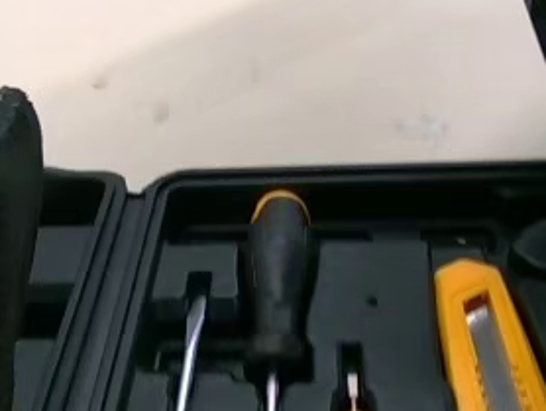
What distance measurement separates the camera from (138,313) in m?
0.26

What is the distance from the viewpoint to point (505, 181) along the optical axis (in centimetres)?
29.9

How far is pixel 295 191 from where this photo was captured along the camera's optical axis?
31.0 centimetres

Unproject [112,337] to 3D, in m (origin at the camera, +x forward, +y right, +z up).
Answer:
(0.247, -0.051, -0.042)

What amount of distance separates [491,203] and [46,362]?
174 millimetres

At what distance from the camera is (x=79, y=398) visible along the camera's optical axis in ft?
0.77

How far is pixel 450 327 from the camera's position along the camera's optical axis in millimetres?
253

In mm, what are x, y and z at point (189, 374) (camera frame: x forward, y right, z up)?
(244, -26, -53)

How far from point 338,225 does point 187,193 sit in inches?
2.45

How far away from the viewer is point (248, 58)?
1.505 feet

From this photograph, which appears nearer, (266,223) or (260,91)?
(266,223)

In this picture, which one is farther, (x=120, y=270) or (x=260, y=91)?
(x=260, y=91)

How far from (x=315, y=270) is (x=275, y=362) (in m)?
0.04

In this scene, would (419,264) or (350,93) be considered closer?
(419,264)

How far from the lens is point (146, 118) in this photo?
0.41 m

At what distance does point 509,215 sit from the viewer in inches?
11.85

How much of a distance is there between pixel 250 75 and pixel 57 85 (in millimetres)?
113

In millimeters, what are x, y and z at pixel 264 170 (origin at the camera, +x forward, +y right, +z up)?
(311, -4, 15)

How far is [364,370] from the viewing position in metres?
0.24

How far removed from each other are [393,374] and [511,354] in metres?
0.04

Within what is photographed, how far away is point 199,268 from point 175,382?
0.05 metres
